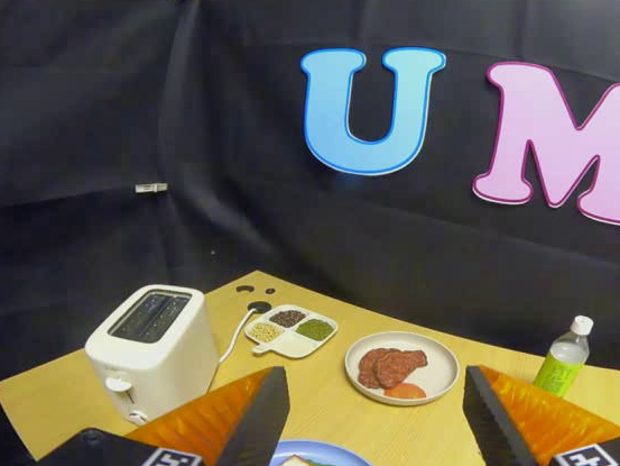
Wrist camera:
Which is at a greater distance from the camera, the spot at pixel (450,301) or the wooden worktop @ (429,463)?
The more distant is the spot at pixel (450,301).
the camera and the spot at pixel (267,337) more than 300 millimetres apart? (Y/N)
Y.
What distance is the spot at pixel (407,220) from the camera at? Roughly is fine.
76 centimetres from the camera.
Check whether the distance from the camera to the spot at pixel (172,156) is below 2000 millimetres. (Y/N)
Y.
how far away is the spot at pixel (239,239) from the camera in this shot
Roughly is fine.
Around 108 centimetres.
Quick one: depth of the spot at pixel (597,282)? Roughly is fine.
The spot at pixel (597,282) sits about 55 centimetres away.
